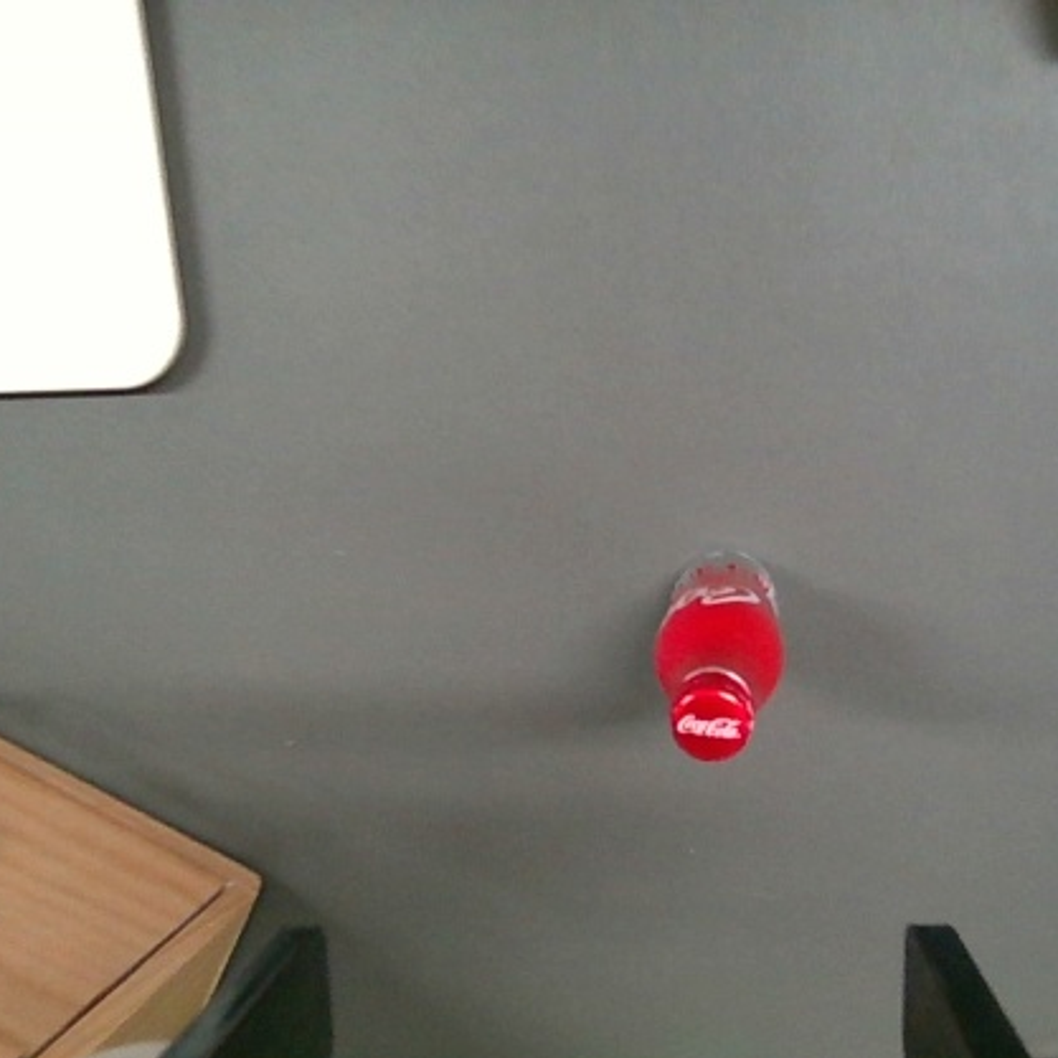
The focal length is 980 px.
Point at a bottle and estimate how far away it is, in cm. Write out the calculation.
Pixel: (719, 645)
Edges: (655, 655), (782, 655)
Size in pixels = 782 − 655 = 127 px
Actual size ≈ 5.0 cm
Distance = focal length × actual size ÷ size in pixels = 980 × 5.0 ÷ 127 = 38.6 cm
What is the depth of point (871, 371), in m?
0.47
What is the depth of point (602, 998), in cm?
55.7
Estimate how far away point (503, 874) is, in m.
0.54
